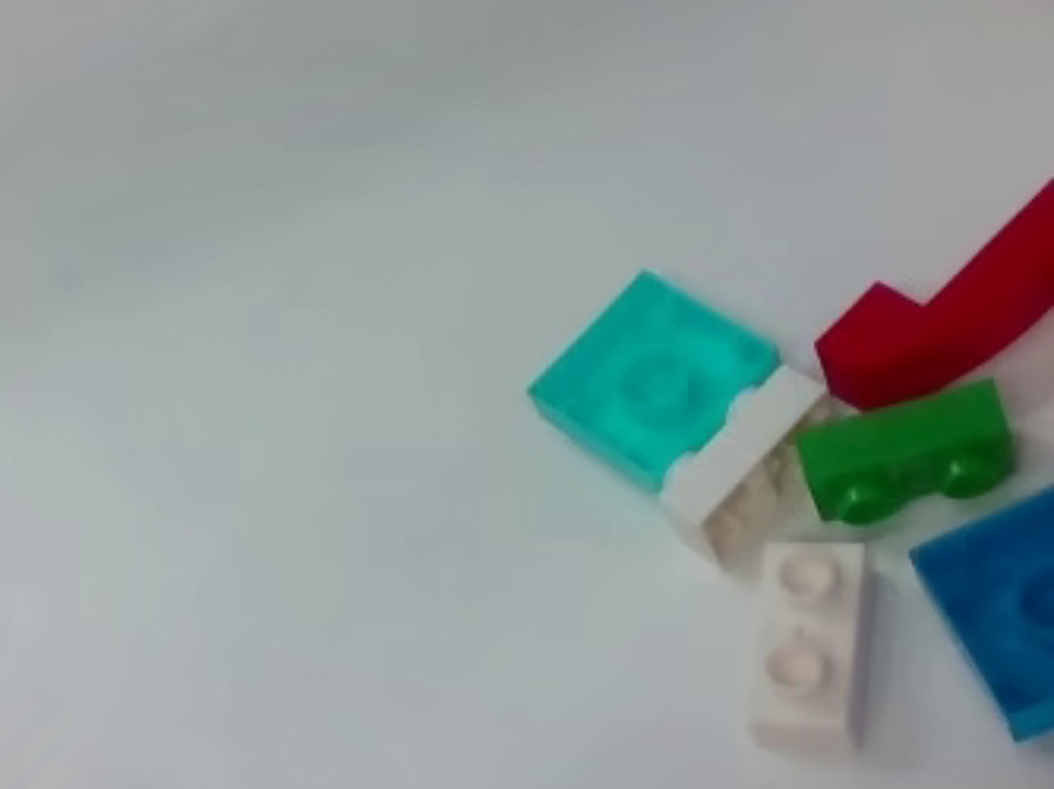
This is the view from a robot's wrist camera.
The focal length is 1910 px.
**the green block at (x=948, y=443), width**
1.5 centimeters

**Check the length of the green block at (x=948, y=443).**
3.1 centimeters

